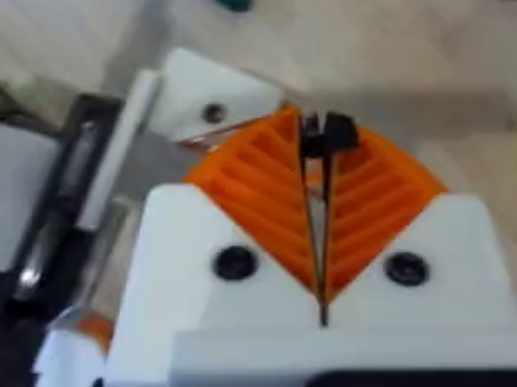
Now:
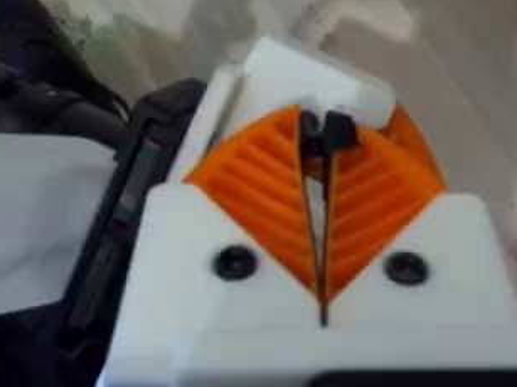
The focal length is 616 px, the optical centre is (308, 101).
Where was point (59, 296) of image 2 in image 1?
[6, 267]
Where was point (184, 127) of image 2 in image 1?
[113, 118]
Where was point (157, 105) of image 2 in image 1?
[93, 99]
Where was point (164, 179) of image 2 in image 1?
[95, 157]
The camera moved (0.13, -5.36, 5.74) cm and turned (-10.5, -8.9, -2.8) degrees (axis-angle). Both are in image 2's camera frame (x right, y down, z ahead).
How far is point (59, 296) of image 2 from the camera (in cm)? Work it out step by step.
Match in image 1: (6, 267)
Lens distortion: small
Corrected for the turn = (6, 267) rotated by (10.5, 8.9, 2.8) degrees = (120, 133)
Shift in y = 133 - 296 = -163 px
Pixels from centre = 133 - 101 = 32 px
Depth = (focal length · move down - pixels from centre · move ahead) / shift = (616 · (-5.36) - 32 · 5.74) / (-163) = (-3301.76 - 183.68) / (-163) = -3485.44 / (-163) = 21.4 cm
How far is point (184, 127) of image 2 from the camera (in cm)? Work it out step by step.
Match in image 1: (113, 118)
Lens distortion: small
Corrected for the turn = (113, 118) rotated by (10.5, 8.9, 2.8) degrees = (215, -2)
Shift in y = -2 - 127 = -129 px
Pixels from centre = -2 - 101 = -103 px
Depth = (focal length · move down - pixels from centre · move ahead) / shift = (616 · (-5.36) - (-103) · 5.74) / (-129) = (-3301.76 - (-591.22)) / (-129) = -2710.54 / (-129) = 21.0 cm
